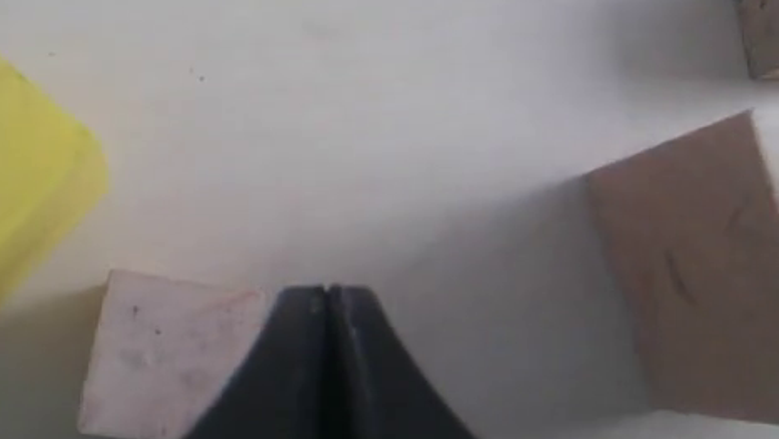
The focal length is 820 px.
Input: What distance is the wood cube located at column 174, row 341 from the robot's fingertips? (in meters) Leave out the unit.
Output: 0.096
Input: What distance is the small cube located at column 731, row 226 from the robot's fingertips? (in meters) Leave out the unit.
Output: 0.142
